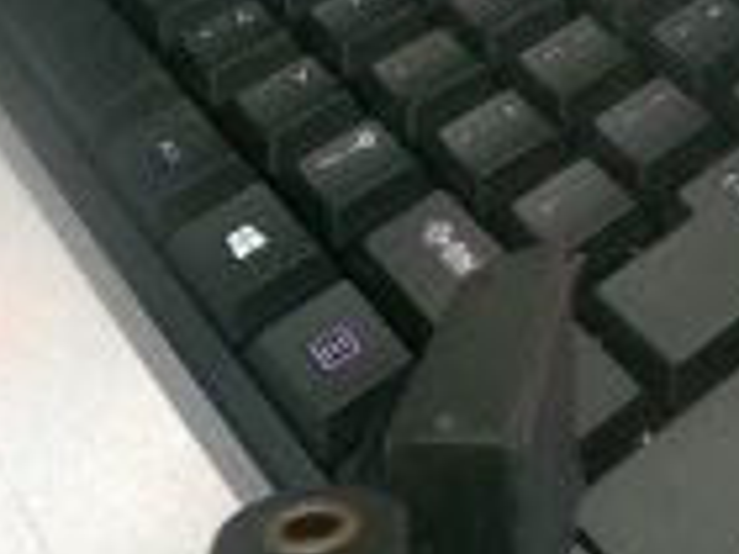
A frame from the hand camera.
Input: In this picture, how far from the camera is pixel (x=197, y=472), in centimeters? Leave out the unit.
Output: 17.4
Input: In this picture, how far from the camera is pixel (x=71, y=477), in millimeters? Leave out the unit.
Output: 178
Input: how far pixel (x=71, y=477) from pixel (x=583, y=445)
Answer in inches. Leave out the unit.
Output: 3.0
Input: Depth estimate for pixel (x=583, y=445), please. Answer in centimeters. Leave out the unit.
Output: 14.0
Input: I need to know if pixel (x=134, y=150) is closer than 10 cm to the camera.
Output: no
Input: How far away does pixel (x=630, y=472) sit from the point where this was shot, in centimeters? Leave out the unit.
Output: 13.8
